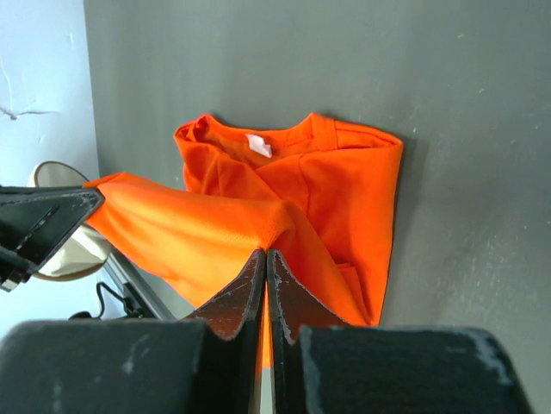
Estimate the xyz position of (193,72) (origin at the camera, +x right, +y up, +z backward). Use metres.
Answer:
(-0.082, 0.138, -0.336)

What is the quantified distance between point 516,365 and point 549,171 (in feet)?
0.33

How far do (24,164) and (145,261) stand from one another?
1.794 feet

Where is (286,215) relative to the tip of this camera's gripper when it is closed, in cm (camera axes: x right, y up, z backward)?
(0.9, 1.7, -2.2)

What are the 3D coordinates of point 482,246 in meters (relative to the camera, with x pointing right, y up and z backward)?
(0.106, -0.019, -0.171)

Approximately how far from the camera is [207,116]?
0.32 meters

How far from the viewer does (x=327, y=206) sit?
9.01 inches

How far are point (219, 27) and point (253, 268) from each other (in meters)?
0.26

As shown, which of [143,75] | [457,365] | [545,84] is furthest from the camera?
[143,75]

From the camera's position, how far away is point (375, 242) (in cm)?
21.1

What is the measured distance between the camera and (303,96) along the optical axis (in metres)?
0.24

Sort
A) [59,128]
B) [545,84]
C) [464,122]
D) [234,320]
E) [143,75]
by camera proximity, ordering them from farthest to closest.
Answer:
[59,128] > [143,75] > [464,122] > [545,84] > [234,320]

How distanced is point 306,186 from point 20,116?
63.6 cm

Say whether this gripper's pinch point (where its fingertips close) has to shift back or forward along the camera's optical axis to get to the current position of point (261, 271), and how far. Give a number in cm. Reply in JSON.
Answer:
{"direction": "back", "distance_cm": 3.5}

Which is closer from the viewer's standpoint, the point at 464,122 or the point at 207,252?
the point at 464,122

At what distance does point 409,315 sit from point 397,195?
0.08 m

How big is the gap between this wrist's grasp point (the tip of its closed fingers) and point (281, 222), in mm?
23

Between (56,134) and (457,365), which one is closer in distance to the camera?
(457,365)

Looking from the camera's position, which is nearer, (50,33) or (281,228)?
(281,228)

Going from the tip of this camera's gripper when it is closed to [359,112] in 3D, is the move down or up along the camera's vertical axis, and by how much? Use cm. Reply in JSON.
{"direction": "up", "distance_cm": 8.0}

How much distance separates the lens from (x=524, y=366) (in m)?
0.17

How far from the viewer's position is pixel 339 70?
0.699 feet

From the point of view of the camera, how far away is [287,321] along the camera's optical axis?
74 mm

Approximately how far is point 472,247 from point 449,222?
1.7cm

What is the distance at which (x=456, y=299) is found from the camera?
0.613 ft

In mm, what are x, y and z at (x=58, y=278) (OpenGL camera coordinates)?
(-384, -121, -590)

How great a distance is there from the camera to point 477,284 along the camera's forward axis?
0.18 meters
